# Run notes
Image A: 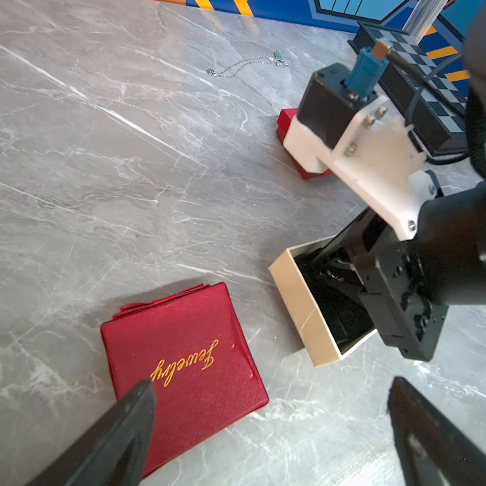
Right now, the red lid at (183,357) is 0.11 meters from the gripper tips.
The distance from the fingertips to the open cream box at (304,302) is 0.12 meters.
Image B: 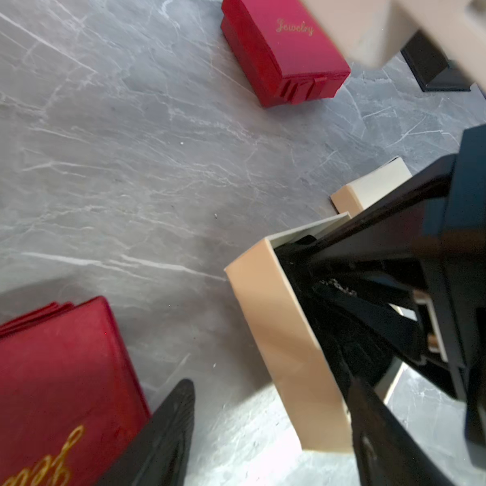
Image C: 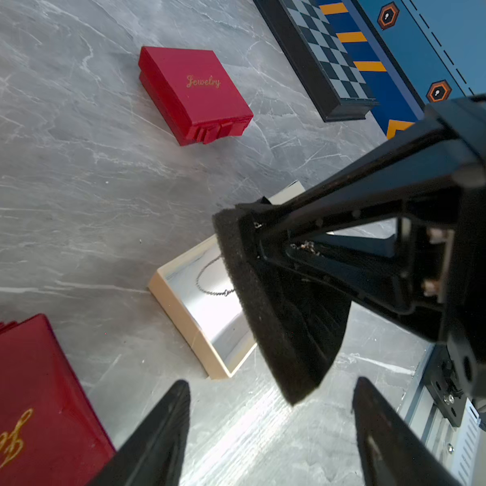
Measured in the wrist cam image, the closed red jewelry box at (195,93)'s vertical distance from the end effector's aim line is 0.09 meters up.
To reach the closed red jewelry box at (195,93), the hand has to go left.
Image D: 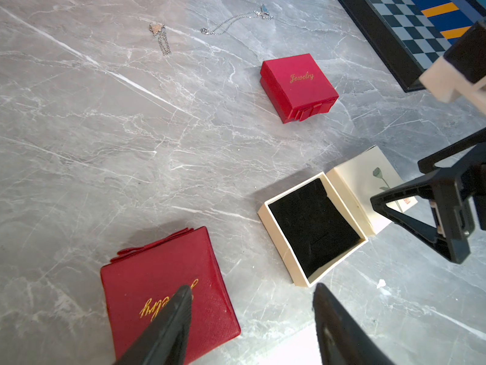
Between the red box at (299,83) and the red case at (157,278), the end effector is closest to the red case.
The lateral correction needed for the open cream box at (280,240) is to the right.
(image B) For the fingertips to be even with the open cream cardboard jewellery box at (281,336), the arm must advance 0.03 meters.
